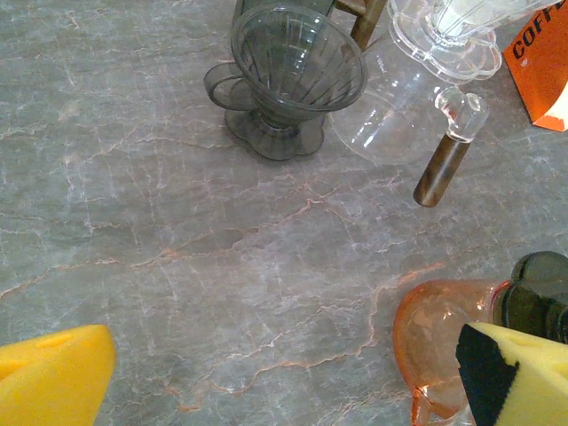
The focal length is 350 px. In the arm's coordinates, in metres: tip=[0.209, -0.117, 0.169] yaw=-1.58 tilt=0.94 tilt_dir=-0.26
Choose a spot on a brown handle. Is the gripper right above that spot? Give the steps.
Brown handle: at (442, 166)
Spot straight below the gripper: (211, 365)
Offset right in the image ≈ 0.159 m
Offset up in the image ≈ 0.142 m
Image right, in the arm's axes = (cos(yaw), sin(yaw)) = (cos(-1.58), sin(-1.58)) = (-0.009, -1.000)
Image up, in the arm's axes = (-sin(yaw), cos(yaw)) = (1.000, -0.009)
Move = offset right × image right + offset up × image up = 0.159 × (-0.009, -1.000) + 0.142 × (1.000, -0.009) = (0.141, -0.160) m
Goal = tip + move = (0.209, -0.117) + (0.141, -0.160) = (0.350, -0.277) m
Distance to move = √(0.141² + (-0.160)²) = 0.213 m
Lined up (within 0.02 m)? 0.213 ≥ 0.02, so no
